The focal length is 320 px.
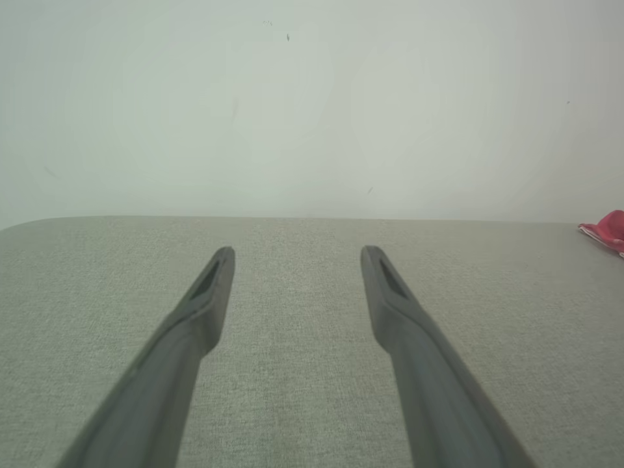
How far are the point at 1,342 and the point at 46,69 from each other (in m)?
0.46

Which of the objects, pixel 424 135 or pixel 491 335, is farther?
pixel 424 135

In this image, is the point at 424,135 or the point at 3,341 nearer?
the point at 3,341

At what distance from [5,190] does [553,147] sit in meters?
1.09

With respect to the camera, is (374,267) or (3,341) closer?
(374,267)

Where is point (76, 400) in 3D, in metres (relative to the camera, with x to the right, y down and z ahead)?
(-0.150, 0.106, 0.181)

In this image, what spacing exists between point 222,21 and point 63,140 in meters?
0.33

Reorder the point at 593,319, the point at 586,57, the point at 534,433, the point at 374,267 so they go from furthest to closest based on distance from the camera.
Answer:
1. the point at 586,57
2. the point at 593,319
3. the point at 534,433
4. the point at 374,267

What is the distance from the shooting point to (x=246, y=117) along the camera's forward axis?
0.55 m

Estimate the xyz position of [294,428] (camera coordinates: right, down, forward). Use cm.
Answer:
(-1.1, 11.9, 18.5)

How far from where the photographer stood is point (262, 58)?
1.695 ft

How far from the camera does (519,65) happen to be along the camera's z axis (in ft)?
1.97

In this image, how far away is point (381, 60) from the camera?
552 millimetres

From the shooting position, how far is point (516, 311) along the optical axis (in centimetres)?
30.4

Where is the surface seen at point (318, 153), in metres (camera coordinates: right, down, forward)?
(0.011, -0.152, 0.599)

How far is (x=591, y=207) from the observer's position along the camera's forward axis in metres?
0.78

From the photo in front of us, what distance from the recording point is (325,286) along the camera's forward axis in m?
0.30

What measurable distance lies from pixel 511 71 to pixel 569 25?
13.0cm

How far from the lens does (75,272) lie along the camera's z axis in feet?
0.96

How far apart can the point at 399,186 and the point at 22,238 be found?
624mm

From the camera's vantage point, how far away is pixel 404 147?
626mm

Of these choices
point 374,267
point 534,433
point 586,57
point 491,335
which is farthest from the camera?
point 586,57

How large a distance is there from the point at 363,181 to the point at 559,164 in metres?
0.45
